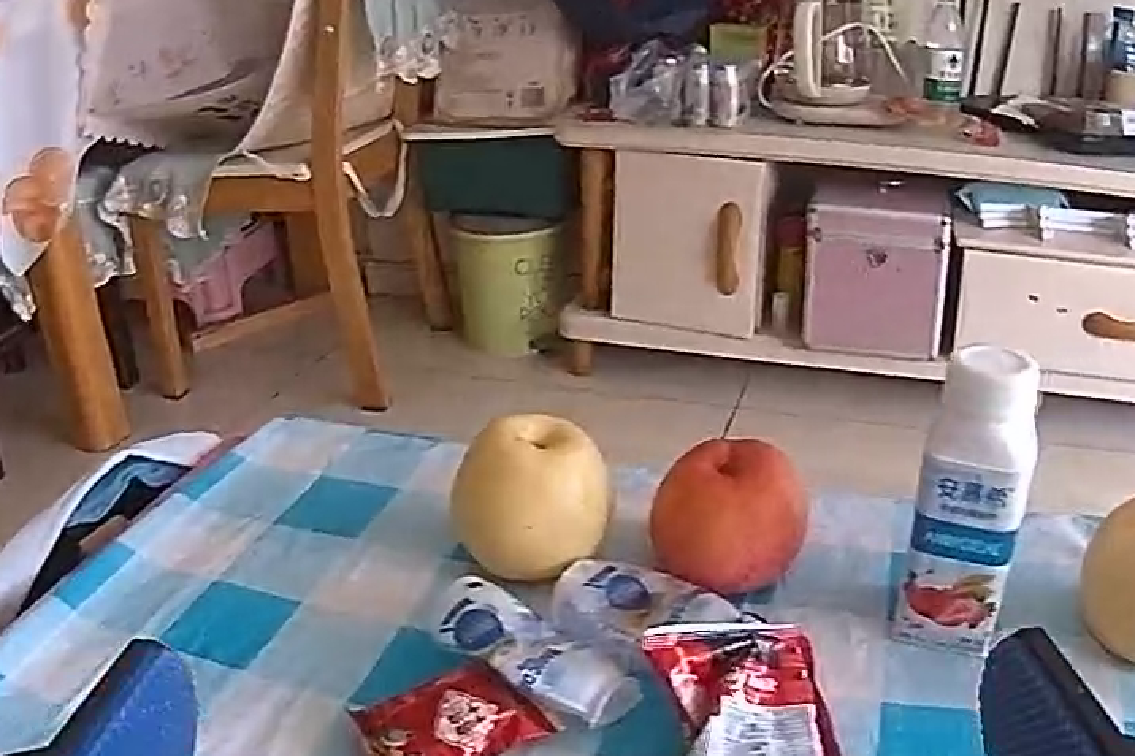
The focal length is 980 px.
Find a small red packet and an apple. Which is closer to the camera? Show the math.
Small red packet: at (443, 726), depth ≈ 36.4 cm
Apple: at (728, 515), depth ≈ 44.0 cm
Compare the depths: 36.4 < 44.0
Closer to the camera: small red packet
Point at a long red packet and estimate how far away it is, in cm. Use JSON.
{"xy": [755, 750], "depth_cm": 34.8}
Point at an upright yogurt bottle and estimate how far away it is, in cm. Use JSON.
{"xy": [972, 506], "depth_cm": 38.4}
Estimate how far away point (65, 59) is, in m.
1.269
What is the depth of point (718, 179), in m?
1.484
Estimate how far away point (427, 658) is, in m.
0.428
